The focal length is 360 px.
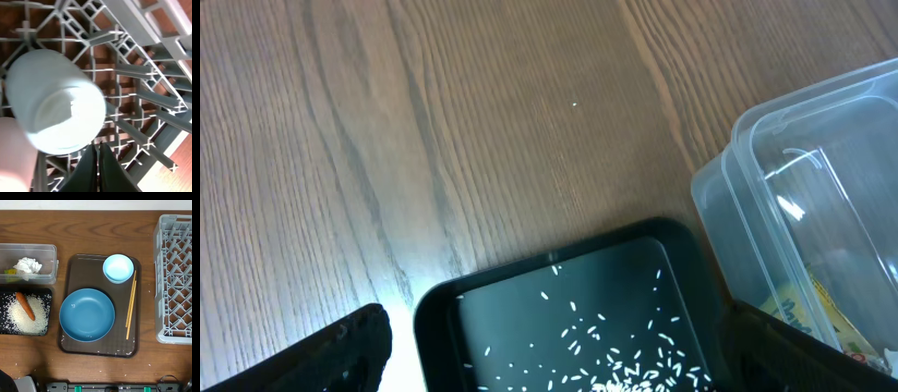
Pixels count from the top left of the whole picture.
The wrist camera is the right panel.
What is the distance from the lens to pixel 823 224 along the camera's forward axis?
267mm

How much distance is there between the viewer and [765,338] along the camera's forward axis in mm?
73

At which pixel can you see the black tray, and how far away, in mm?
[436,302], 249 mm

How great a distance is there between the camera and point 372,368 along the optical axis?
0.09 m

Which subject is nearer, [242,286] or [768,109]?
[768,109]

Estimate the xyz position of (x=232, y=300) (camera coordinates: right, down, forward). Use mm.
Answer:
(-238, 77, 261)

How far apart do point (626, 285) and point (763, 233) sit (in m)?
0.11

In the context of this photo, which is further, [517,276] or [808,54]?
[808,54]

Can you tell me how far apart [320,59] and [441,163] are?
0.469 feet

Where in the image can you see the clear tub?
(768, 186)

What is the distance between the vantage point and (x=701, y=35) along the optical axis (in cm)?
29.9

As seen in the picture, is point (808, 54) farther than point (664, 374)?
Yes

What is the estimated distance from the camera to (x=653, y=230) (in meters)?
0.26

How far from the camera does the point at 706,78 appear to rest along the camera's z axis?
0.29 metres

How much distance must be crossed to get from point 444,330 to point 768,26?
36.0 centimetres

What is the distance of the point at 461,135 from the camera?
0.28 meters

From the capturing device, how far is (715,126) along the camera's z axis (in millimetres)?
285

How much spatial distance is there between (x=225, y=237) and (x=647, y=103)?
34.7cm

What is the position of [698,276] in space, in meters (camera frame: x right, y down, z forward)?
(0.103, 0.056, 0.248)
